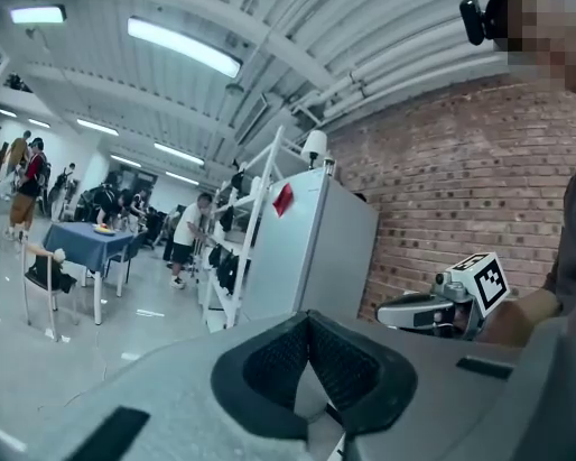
### Find the distance between the spot at (445,188) and the camera. Answer in m. Return JSON.
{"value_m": 0.716}

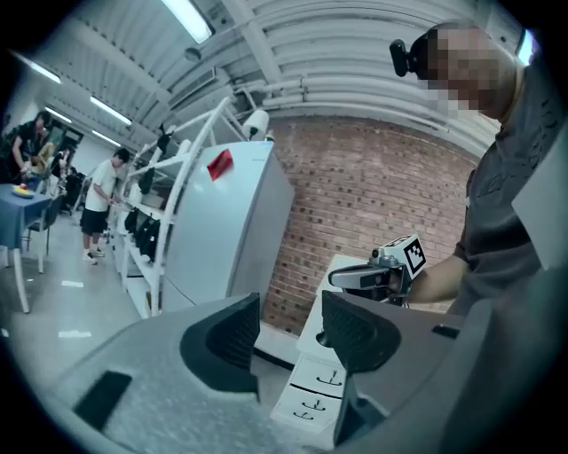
### Find the distance between the spot at (221,215) and the camera. Answer in m. Return JSON.
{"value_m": 0.564}

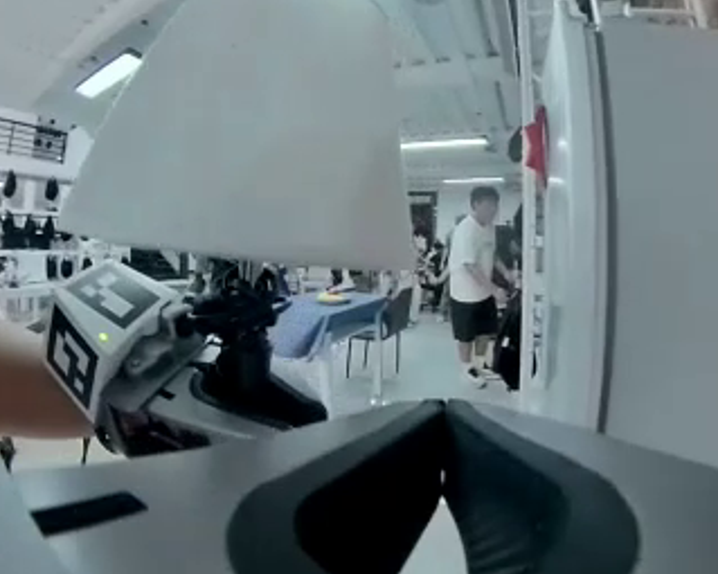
### Find the distance between the spot at (590,77) and the camera. Answer in m. Return JSON.
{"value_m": 0.313}

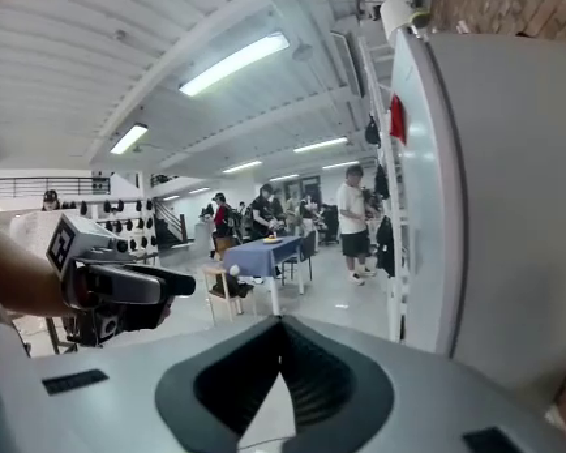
### Find the distance between the spot at (179,315) and the camera. Answer in m. Return JSON.
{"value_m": 2.170}

